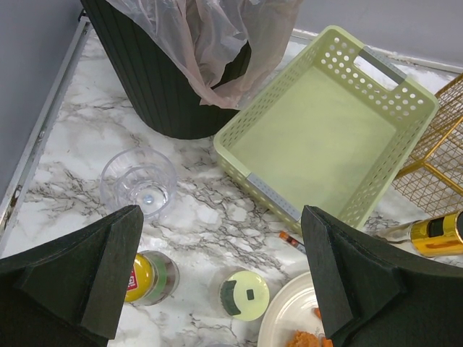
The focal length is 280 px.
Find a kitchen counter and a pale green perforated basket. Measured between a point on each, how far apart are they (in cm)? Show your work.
Kitchen counter: at (72, 144), depth ≈ 41.2 cm
Pale green perforated basket: at (325, 137), depth ≈ 47.0 cm
Offset in the image plane ≈ 38.9 cm
Depth offset = 47.0 − 41.2 = 5.8 cm
Distance = √(offset in the image plane² + depth offset²) = √(38.9² + 5.8²) = 39.3 cm
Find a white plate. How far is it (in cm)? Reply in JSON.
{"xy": [286, 318], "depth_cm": 36.7}
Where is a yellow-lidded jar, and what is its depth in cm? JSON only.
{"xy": [148, 277], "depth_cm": 20.7}
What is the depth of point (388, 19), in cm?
50.6
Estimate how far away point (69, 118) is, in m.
0.424
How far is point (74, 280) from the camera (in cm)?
8.5
